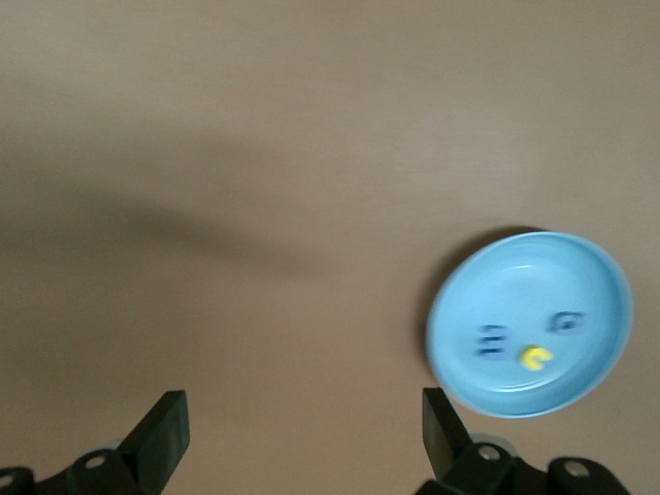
Sorting detections by x descending, would the blue plate at pixel (529, 324) come after or before an object sitting exactly at the image centre?
[1] before [2] after
1
After flipping this image so left swaps with right, is the yellow letter on the left or right?
[1] right [2] left
2
